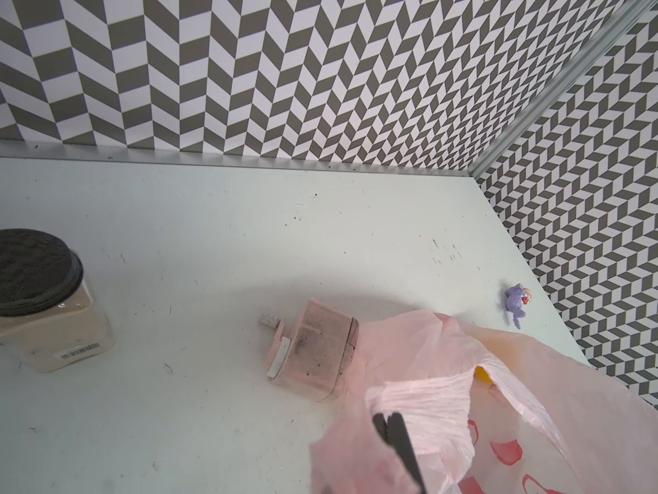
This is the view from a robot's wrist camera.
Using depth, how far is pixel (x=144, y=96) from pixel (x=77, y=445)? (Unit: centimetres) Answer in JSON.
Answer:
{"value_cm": 29.1}
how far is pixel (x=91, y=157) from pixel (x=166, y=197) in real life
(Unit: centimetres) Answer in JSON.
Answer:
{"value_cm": 7.3}
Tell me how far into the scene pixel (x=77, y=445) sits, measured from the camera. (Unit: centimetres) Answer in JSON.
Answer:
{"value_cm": 22.1}
